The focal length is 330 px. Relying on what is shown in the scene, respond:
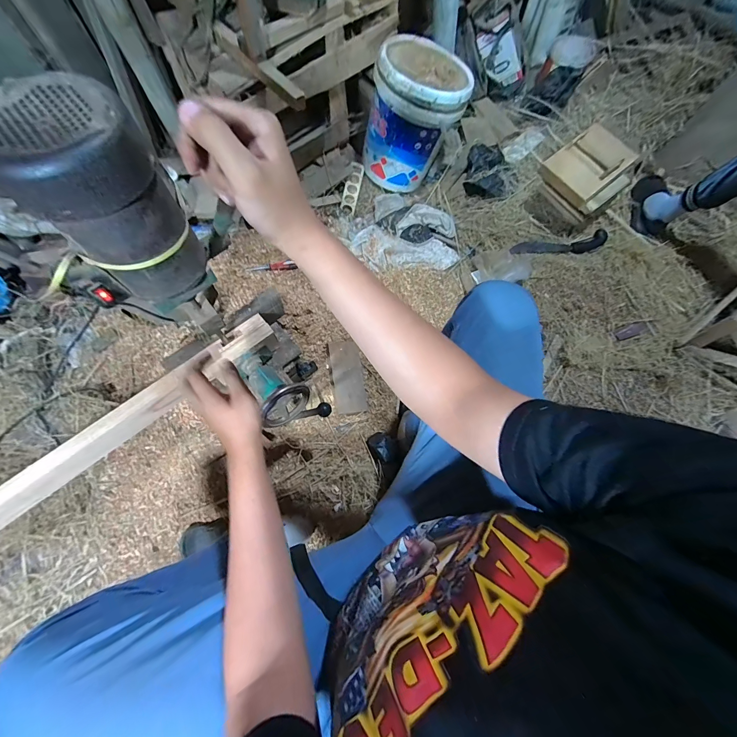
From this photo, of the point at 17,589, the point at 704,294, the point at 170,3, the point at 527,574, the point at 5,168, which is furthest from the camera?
the point at 704,294

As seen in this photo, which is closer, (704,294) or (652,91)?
(704,294)

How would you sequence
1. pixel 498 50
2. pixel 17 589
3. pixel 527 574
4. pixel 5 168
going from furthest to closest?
pixel 498 50
pixel 17 589
pixel 5 168
pixel 527 574

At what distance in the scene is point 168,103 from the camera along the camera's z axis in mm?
1020

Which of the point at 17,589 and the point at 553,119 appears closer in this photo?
the point at 17,589

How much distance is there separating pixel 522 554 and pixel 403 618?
0.361 feet

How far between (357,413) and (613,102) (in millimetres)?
1621

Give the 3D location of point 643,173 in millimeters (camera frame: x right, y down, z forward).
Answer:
(1033, -731, 1230)

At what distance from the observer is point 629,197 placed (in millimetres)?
1238

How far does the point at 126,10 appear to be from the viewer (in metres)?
0.84

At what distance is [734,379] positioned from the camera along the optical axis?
1.02 metres

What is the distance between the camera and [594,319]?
3.638 feet

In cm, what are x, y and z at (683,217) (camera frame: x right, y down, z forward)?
(121.3, -58.0, 126.0)

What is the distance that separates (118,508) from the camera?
806 mm

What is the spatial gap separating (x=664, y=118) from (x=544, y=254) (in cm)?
78.5

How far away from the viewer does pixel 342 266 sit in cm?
31.6

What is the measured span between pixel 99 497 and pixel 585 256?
1.67m

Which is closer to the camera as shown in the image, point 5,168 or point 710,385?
point 5,168

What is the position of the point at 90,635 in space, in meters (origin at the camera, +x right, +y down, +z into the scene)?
(-0.336, 0.323, 0.397)

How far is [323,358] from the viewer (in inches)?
36.76

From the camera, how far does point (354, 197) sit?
3.956 feet

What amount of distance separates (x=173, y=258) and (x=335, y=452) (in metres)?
0.61

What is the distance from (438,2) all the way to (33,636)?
5.490 ft
